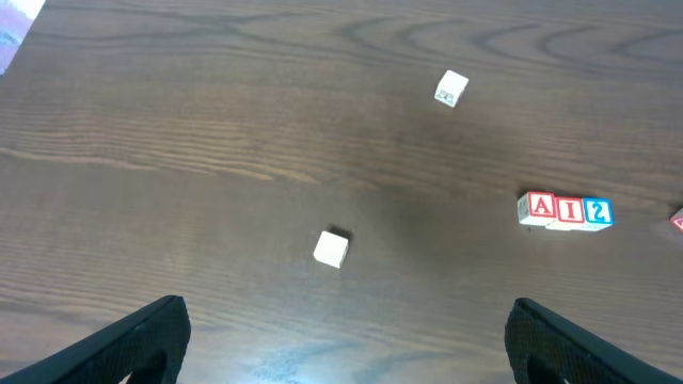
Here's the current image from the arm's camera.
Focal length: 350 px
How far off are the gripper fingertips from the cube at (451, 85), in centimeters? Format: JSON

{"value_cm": 42.0}

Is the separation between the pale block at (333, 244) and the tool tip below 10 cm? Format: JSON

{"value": false}

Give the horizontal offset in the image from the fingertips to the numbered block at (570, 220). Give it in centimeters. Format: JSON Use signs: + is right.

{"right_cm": 25.0}

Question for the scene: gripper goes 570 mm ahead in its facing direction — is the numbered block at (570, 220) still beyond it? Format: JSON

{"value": false}

